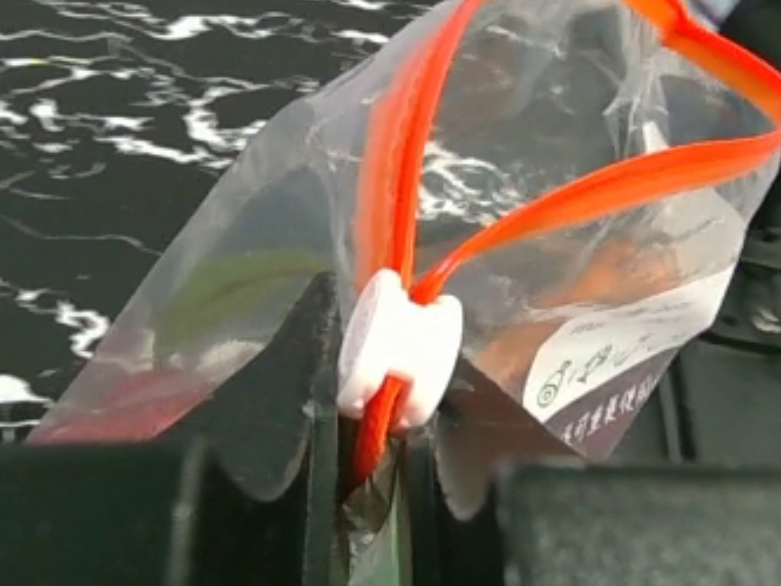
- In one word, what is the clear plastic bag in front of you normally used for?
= Storage
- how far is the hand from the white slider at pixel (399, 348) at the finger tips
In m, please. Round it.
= 0.06
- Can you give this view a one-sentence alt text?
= A gripper's dark jaws are closed around the white slider end of a clear plastic zip bag, with a black-and-white marbled surface behind it.
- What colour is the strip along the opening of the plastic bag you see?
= Bright orange-red
